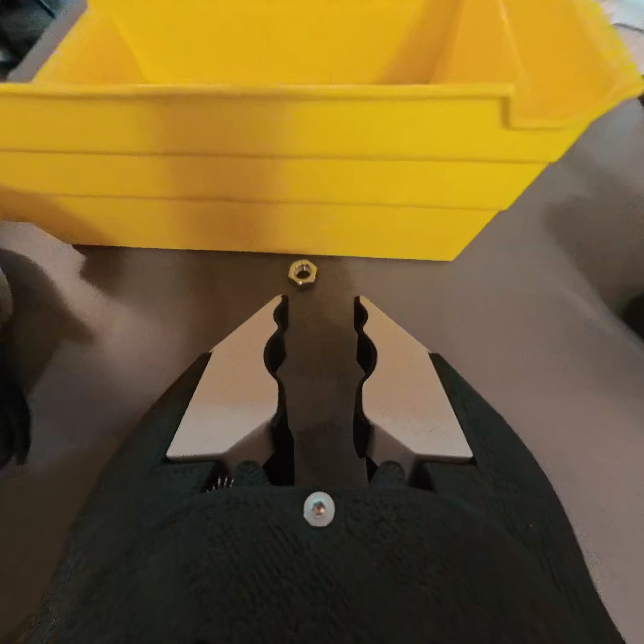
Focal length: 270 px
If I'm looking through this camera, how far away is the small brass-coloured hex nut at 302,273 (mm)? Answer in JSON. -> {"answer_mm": 177}
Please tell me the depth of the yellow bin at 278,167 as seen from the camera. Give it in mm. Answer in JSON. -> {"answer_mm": 111}
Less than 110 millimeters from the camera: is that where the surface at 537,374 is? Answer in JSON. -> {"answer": false}
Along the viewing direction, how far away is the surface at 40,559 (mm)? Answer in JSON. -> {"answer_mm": 124}
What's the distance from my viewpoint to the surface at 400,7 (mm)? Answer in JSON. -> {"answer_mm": 201}
